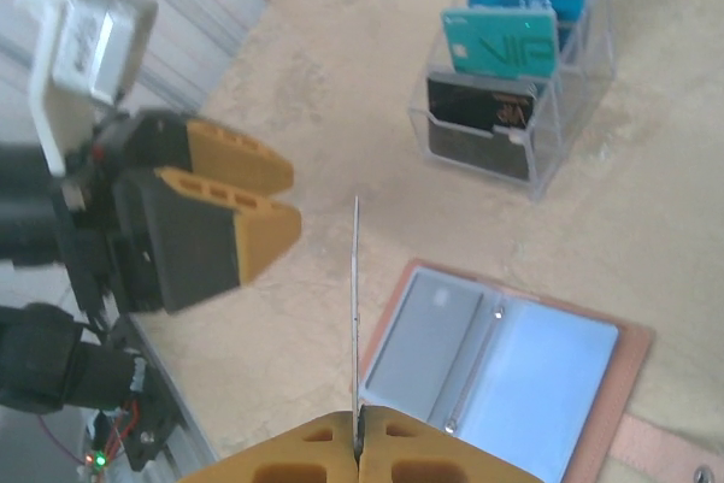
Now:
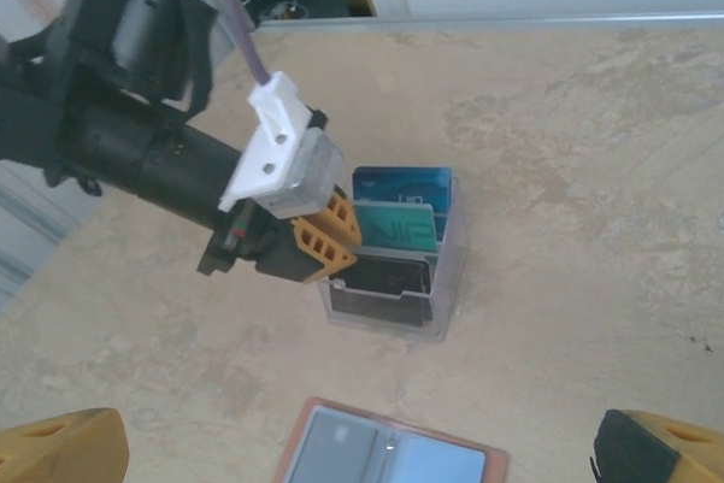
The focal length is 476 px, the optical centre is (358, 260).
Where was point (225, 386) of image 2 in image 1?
[330, 246]
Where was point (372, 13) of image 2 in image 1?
out of view
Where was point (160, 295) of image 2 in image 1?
hidden
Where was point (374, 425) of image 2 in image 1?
[479, 290]
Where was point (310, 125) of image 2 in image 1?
moved
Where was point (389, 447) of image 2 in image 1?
[498, 314]
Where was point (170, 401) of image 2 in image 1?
[280, 262]
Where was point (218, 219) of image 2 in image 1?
moved
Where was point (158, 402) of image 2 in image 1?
hidden
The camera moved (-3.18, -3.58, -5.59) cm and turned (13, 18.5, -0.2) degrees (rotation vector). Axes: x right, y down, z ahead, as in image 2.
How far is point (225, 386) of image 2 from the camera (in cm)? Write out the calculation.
Same point in image 1: (330, 246)
Lens distortion: small
Without the rotation = (330, 246) rotated by (-13, -18.5, 0.2) degrees = (164, 359)
Parallax in x = 164 - 225 = -61 px
Pixels from centre = 164 - 358 = -194 px
Depth = (focal length * move right - pixels from centre * move ahead) / parallax = (476 * (-3.18) - (-194) * (-5.59)) / (-61) = (-1513.68 - 1084.46) / (-61) = -2598.14 / (-61) = 42.6 cm
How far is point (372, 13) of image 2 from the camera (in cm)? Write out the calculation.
Same point in image 1: out of view, so can't triangulate
Depth ≈ 78.7 cm
